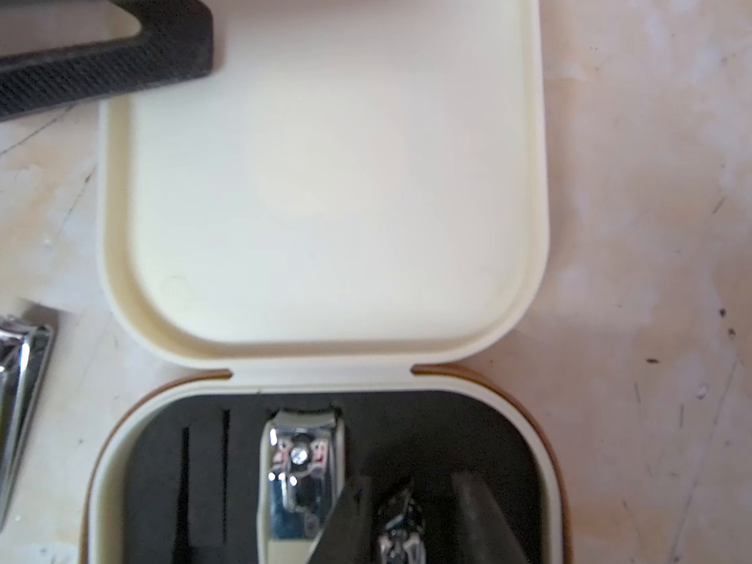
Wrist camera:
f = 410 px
I'm teleoperating. How do I nudge the gripper in its own frame to get to the seated clipper located at (302, 476) in centimetres?
2.5 to the left, 0.5 up, 0.5 forward

Give the horizontal offset in the image from the fingertips to the black tray located at (154, 491). Report lengths in centimetres.
6.5 to the left

Along the gripper's pointing direction, how far is the fingertip plane from the black tray located at (154, 491) in centimetres?
0.9

Distance and direction, both horizontal and vertical, from the gripper's aim to the small clipper located at (400, 553) in centimetres?
0.2 to the left, 0.9 down

